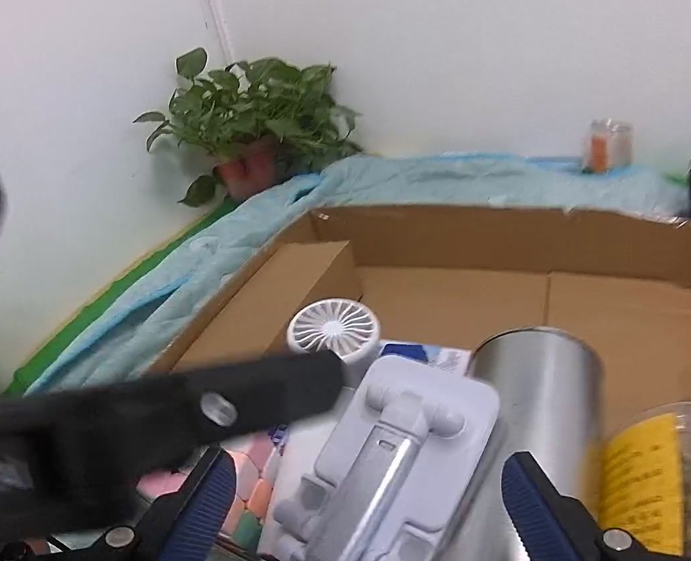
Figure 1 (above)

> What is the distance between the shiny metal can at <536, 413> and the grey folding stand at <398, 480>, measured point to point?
7.3 cm
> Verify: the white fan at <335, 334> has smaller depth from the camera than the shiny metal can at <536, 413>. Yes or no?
no
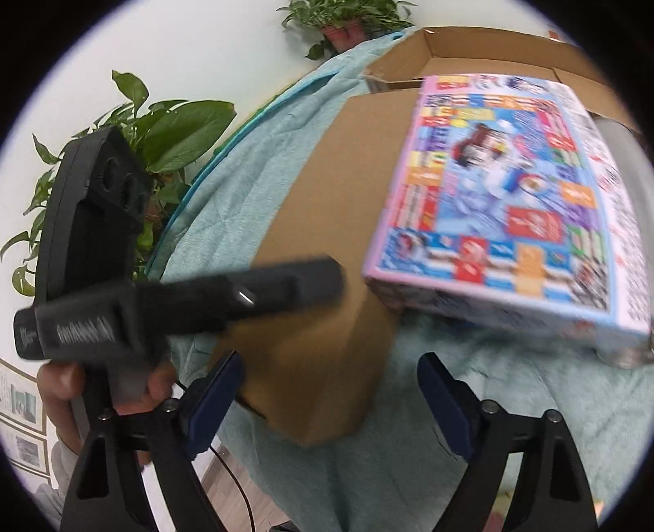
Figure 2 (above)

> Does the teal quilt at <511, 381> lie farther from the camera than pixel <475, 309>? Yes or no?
yes
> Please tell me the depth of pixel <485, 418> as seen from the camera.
6.1 cm
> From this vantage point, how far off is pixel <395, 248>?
10.7 cm
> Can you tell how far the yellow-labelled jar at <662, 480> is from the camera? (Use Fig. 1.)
11.2 cm
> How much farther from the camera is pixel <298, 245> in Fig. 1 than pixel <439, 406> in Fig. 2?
32.6 cm
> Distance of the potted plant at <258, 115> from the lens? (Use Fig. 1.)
74.4 cm
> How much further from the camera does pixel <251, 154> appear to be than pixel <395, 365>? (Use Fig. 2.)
20.8 cm
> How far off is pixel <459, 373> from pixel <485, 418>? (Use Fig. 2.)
7.2 cm
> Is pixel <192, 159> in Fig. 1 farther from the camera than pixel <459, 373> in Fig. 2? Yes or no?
yes
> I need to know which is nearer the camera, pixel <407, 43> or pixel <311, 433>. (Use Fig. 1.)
pixel <311, 433>
